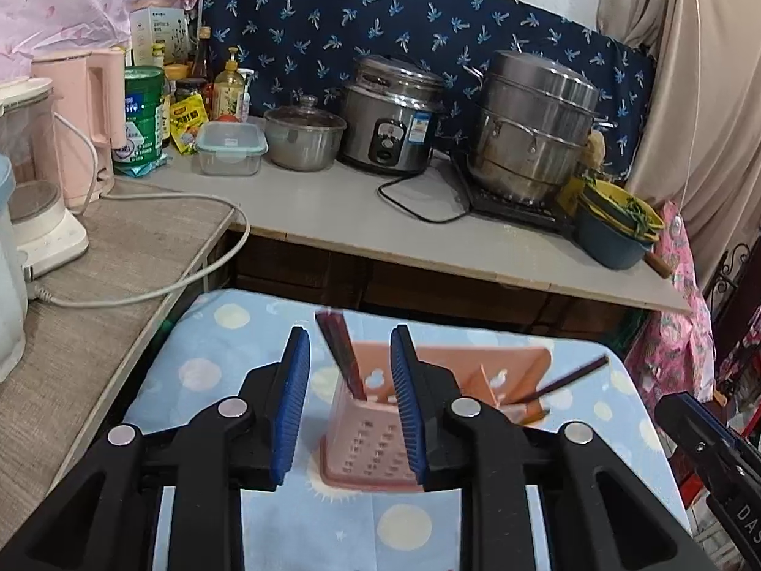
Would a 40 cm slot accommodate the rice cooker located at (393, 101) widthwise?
yep
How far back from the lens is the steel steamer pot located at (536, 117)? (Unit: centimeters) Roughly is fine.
The steel steamer pot located at (536, 117) lies at roughly 69 cm from the camera.
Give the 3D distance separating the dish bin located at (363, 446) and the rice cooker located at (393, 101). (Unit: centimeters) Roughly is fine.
Between the dish bin located at (363, 446) and the rice cooker located at (393, 101), the distance is 71 cm.
